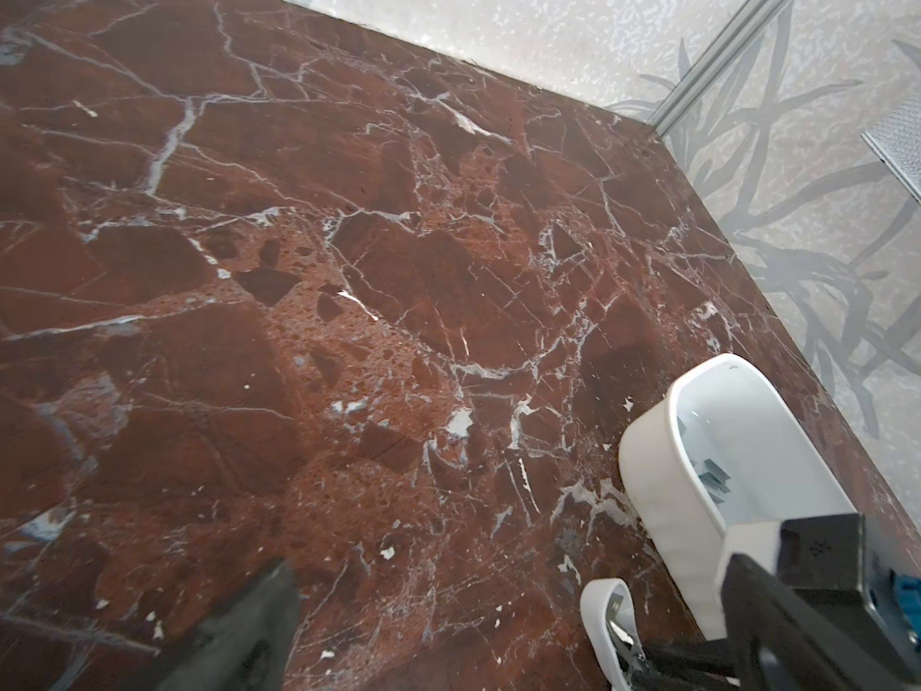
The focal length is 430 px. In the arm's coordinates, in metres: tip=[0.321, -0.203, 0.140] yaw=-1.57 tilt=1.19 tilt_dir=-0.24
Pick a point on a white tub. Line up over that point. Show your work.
White tub: at (743, 430)
Going straight down, the gripper lands at: (348, 637)
Offset right in the picture: about 0.304 m
Offset up in the picture: about 0.151 m
Picture right, in the arm's axes = (cos(yaw), sin(yaw)) = (cos(-1.57), sin(-1.57)) = (0.001, -1.000)
Picture up, in the arm's axes = (-sin(yaw), cos(yaw)) = (1.000, 0.001)
Move = offset right * picture right + offset up * picture up = 0.304 * (0.001, -1.000) + 0.151 * (1.000, 0.001) = (0.151, -0.304) m
Goal = tip + move = (0.321, -0.203) + (0.151, -0.304) = (0.472, -0.507) m
Distance to move = sqrt(0.151^2 + (-0.304)^2) = 0.339 m
Lined up already (within 0.02 m)? 0.339 >= 0.02, so no
